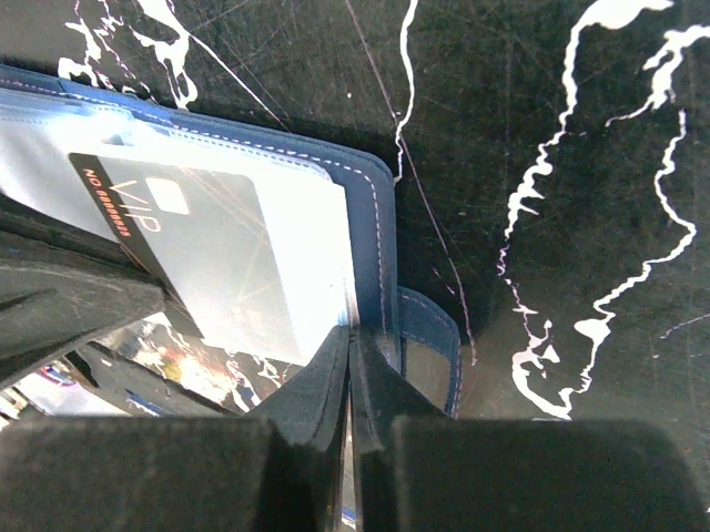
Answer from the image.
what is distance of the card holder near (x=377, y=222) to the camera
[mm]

Estimated at 107 millimeters.

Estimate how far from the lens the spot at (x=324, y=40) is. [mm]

89 millimeters, roughly.

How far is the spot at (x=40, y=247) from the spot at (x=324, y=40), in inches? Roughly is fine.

I get 4 inches.

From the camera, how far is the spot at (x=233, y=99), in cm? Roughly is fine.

11 centimeters from the camera.

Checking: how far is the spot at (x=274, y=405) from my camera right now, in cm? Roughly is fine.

It's roughly 8 centimeters from the lens.

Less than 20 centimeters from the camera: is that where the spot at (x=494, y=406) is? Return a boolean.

true

